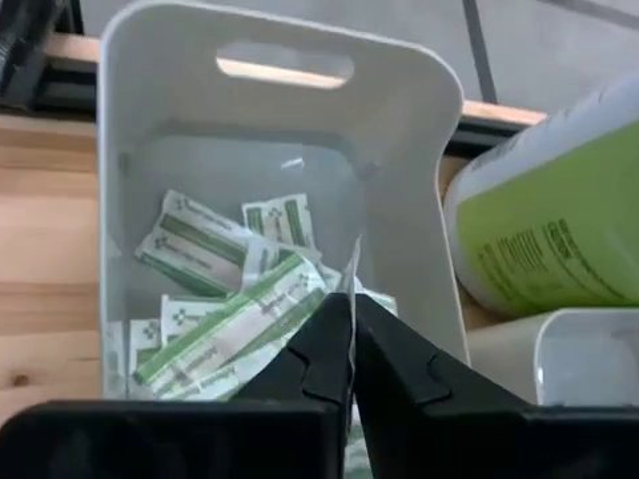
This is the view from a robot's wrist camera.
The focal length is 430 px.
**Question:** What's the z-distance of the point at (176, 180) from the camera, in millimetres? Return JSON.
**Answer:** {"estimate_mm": 196}

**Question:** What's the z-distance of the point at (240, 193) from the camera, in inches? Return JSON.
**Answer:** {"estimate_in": 8.1}

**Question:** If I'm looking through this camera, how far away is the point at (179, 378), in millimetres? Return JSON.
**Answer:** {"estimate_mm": 153}

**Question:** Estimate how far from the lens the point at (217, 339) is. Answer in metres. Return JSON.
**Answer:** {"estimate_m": 0.163}

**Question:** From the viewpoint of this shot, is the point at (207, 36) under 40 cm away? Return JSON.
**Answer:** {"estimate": true}

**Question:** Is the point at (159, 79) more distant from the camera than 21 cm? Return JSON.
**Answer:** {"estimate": false}

